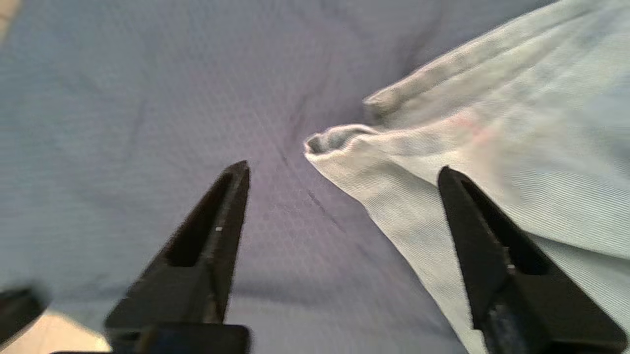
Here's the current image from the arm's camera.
Which is the far one, the point at <408, 24> or the point at <47, 190>? The point at <47, 190>
How far back from the lens is the point at <593, 321>? 61 millimetres
Would you say the point at <419, 254> or the point at <130, 19> is farther from the camera? The point at <130, 19>
Camera-to-point at <301, 117> range? 234 millimetres
What distance is the point at <398, 173> from the camera at? 220 millimetres
